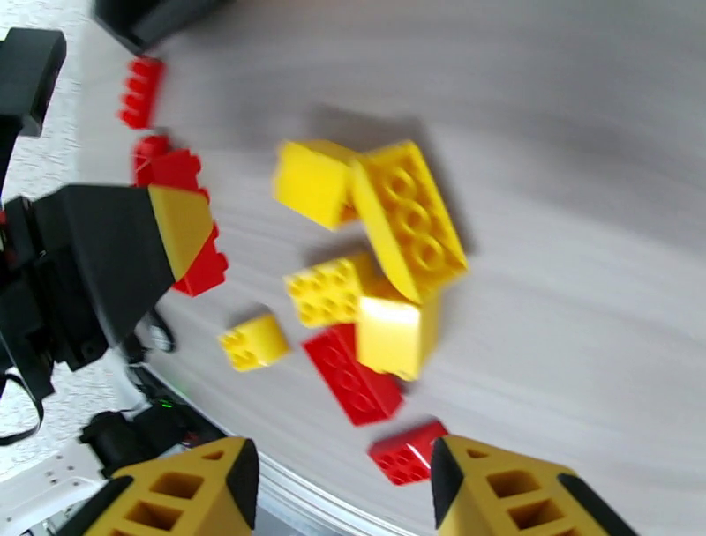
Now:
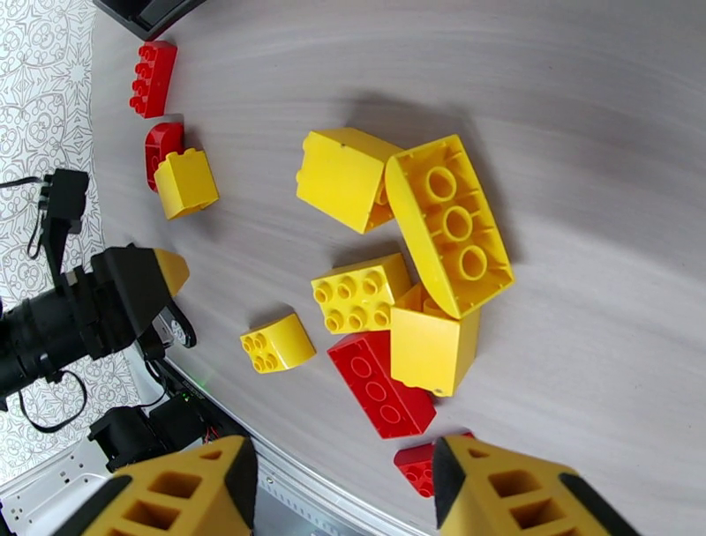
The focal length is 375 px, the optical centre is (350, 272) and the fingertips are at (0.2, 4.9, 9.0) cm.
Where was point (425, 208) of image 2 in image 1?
[387, 206]
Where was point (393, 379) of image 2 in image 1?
[363, 366]
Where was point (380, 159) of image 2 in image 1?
[347, 164]
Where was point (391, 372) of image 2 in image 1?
[360, 359]
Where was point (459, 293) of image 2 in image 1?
[418, 280]
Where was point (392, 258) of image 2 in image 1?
[358, 256]
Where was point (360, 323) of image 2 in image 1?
[331, 315]
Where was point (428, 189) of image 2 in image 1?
[389, 190]
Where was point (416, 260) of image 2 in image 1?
[379, 252]
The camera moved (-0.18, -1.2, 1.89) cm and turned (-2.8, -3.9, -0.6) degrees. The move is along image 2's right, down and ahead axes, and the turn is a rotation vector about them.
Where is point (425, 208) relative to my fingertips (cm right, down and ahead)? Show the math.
Match in image 1: (387, 206)
Lens distortion: small
Without the rotation = (387, 206) rotated by (2.8, 3.9, 0.6) degrees = (414, 187)
Disparity in y = 187 − 208 = -21 px
Pixels from centre = 187 − 272 = -85 px
Depth = (focal length × move down − pixels from centre × move ahead) / disparity = (375 × (-1.2) − (-85) × 1.89) / (-21) = (-450 − (-160.65)) / (-21) = -289.35 / (-21) = 13.8 cm
Right of the camera = (x − centre x) × depth / focal length = (425 − 350) × 13.8 / 375 = 2.8 cm
Down from the camera = (y − centre y) × depth / focal length = (208 − 272) × 13.8 / 375 = -2.4 cm
From the fingertips = (right, down, depth) − fingertips = (2.8, -2.4, 13.8) − (0.2, 4.9, 9.0) = (2.6, -7.3, 4.8) cm
Between the fingers? no
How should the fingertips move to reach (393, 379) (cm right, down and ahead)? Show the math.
Match in image 1: (363, 366)
Lens distortion: small
Without the rotation = (363, 366) rotated by (2.8, 3.9, 0.6) degrees = (387, 347)
Disparity in y = 347 − 379 = -32 px
Pixels from centre = 347 − 272 = 75 px
Depth = (focal length × move down − pixels from centre × move ahead) / disparity = (375 × (-1.2) − 75 × 1.89) / (-32) = (-450 − 141.75) / (-32) = -591.75 / (-32) = 18.5 cm
Right of the camera ≈ 2.2 cm
Down from the camera ≈ 5.5 cm
From the fingertips = (right, down, depth) − fingertips = (2.2, 5.5, 18.5) − (0.2, 4.9, 9.0) = (2.0, 0.6, 9.5) cm
Between the fingers? no
